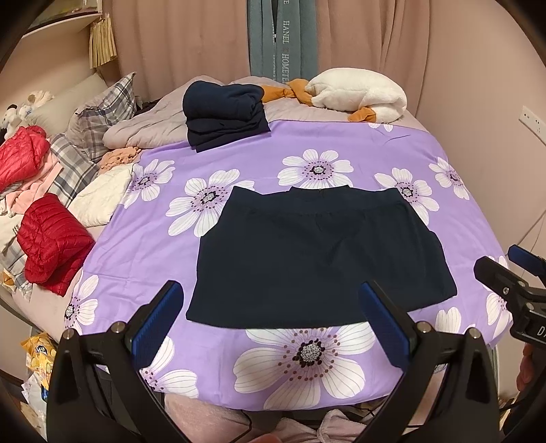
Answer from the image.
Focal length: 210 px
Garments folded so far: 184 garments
Question: Work out how far pixel (416, 261) is from the dark navy garment at (317, 252). I need it in centimeters. Reply in plain English.
Answer: About 22.3 cm.

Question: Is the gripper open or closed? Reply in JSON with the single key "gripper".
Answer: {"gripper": "open"}

Question: Depth reading at pixel (150, 348) in centimeters? Reply in plain English.
Answer: 6.9 cm or so.

Question: camera to the white plush at (358, 92) distance pls
I need it in centimeters. Reply in plain English.
Answer: Its depth is about 70.2 cm.

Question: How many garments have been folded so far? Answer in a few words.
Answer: 184 garments

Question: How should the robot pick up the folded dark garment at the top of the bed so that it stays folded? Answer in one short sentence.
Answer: Grip all the folded layers together and lift slowly while keeping the stack level.

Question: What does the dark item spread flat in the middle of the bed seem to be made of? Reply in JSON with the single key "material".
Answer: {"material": "fabric"}

Question: Is the purple flowered bedspread at (341, 160) more distant from the camera than 50 cm?
Answer: Yep.

